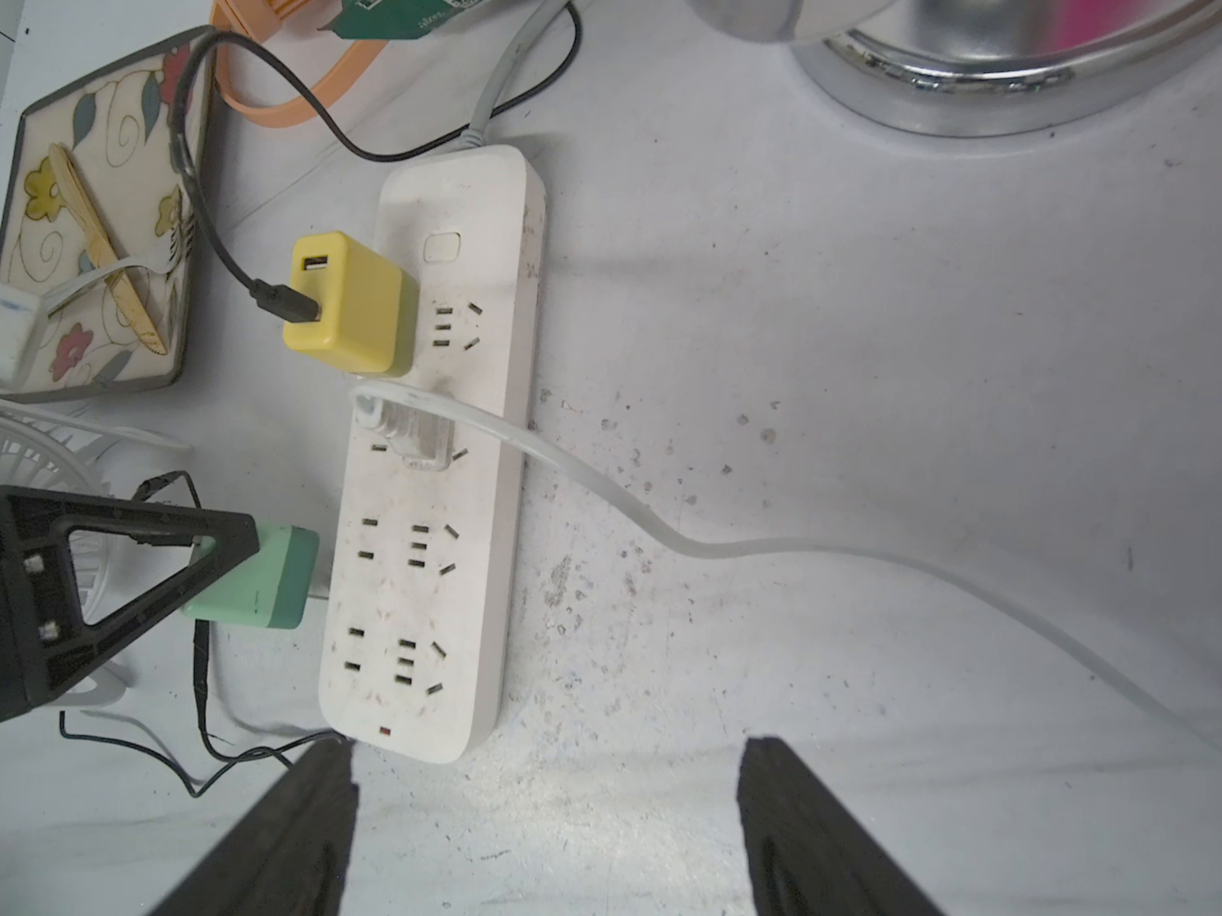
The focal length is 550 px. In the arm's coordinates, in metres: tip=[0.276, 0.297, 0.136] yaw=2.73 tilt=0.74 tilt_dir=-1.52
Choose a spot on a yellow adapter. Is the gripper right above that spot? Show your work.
Yellow adapter: pixel (365, 292)
Where the gripper would land: (679, 660)
Error right in the image ≈ -0.098 m
Error up in the image ≈ 0.122 m
Image right, in the arm's axes = (cos(yaw), sin(yaw)) = (cos(2.73), sin(2.73)) = (-0.916, 0.400)
Image up, in the arm's axes = (-sin(yaw), cos(yaw)) = (-0.400, -0.916)
Move = error right · image right + error up · image up = -0.098 · (-0.916, 0.400) + 0.122 · (-0.400, -0.916) = (0.041, -0.151) m
Target = tip + move = (0.276, 0.297) + (0.041, -0.151) = (0.317, 0.146) m
Length of the move = √(0.041² + (-0.151)²) = 0.156 m
Lined up (within 0.02 m)? 0.156 ≥ 0.02, so no
